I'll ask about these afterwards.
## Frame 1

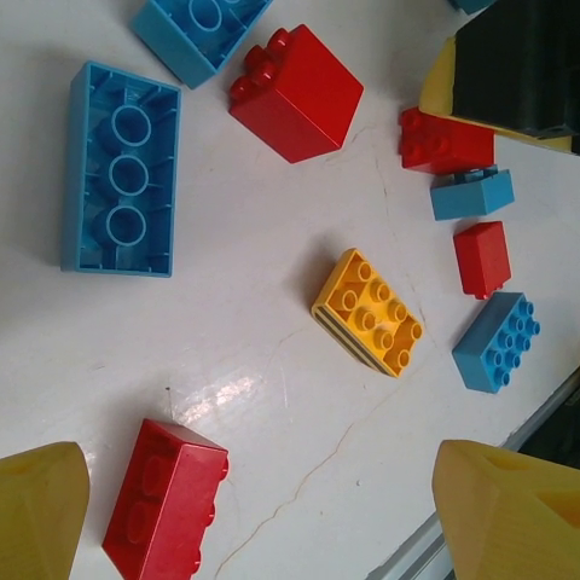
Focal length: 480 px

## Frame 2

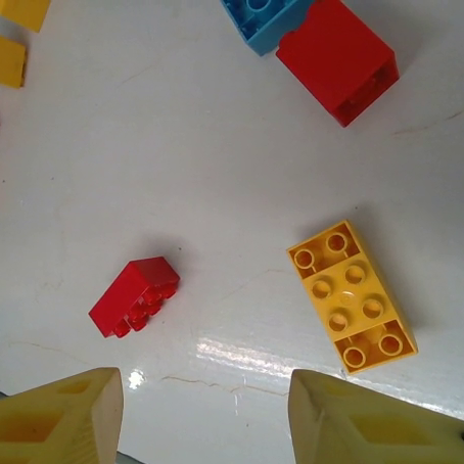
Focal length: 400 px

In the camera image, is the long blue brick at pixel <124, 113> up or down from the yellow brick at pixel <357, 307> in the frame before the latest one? Up.
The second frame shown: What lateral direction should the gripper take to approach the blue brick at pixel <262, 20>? Right.
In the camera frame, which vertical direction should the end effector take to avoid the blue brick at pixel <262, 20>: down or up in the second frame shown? Down.
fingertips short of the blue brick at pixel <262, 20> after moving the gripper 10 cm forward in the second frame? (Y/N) Y.
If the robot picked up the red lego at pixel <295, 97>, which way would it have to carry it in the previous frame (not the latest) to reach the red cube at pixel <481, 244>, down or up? Down.
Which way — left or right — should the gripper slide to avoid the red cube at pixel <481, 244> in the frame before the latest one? Left.
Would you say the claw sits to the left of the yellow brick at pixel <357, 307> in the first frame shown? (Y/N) Y.
